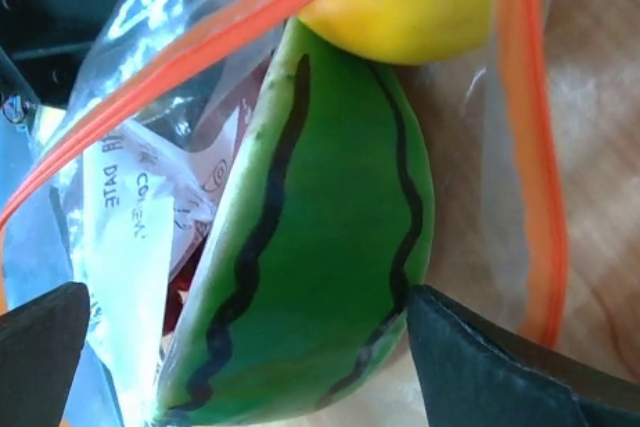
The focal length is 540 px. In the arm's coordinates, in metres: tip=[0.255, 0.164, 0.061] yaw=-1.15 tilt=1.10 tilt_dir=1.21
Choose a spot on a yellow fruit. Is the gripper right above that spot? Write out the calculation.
Yellow fruit: pixel (413, 6)
Where the gripper would land: (376, 270)
Offset right in the image: about 0.046 m
Offset up in the image: about 0.070 m
Image right, in the arm's axes = (cos(yaw), sin(yaw)) = (cos(-1.15), sin(-1.15)) = (0.408, -0.913)
Image up, in the arm's axes = (-sin(yaw), cos(yaw)) = (0.913, 0.408)
Move = offset right * image right + offset up * image up = 0.046 * (0.408, -0.913) + 0.070 * (0.913, 0.408) = (0.083, -0.013) m
Target = tip + move = (0.255, 0.164) + (0.083, -0.013) = (0.338, 0.151) m
Distance to move = sqrt(0.083^2 + (-0.013)^2) = 0.084 m
Lined up (within 0.02 m)? 0.084 >= 0.02, so no
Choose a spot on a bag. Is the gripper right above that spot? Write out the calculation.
Bag: pixel (179, 64)
Where the gripper would land: (376, 270)
Offset right in the image: about 0.023 m, ignoring height (the point only appears left of the landing spot because of the viewpoint)
Offset up in the image: about 0.059 m
Image right, in the arm's axes = (cos(yaw), sin(yaw)) = (cos(-1.15), sin(-1.15)) = (0.408, -0.913)
Image up, in the arm's axes = (-sin(yaw), cos(yaw)) = (0.913, 0.408)
Move = offset right * image right + offset up * image up = 0.023 * (0.408, -0.913) + 0.059 * (0.913, 0.408) = (0.063, 0.003) m
Target = tip + move = (0.255, 0.164) + (0.063, 0.003) = (0.318, 0.167) m
Distance to move = sqrt(0.063^2 + 0.003^2) = 0.063 m
Lined up (within 0.02 m)? 0.063 >= 0.02, so no
